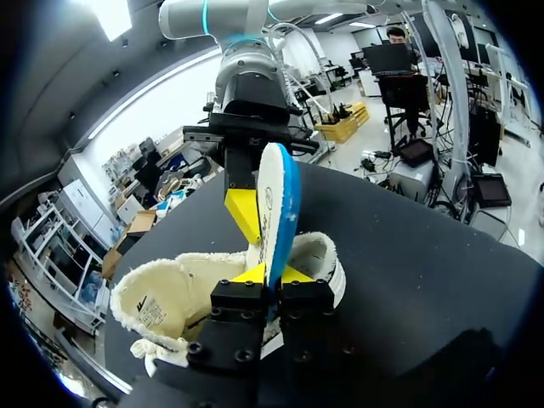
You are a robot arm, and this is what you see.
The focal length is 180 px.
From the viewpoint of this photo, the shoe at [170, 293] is 0.114m away.
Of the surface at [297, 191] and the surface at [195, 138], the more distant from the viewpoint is the surface at [195, 138].
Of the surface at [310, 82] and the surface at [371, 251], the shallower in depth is the surface at [371, 251].
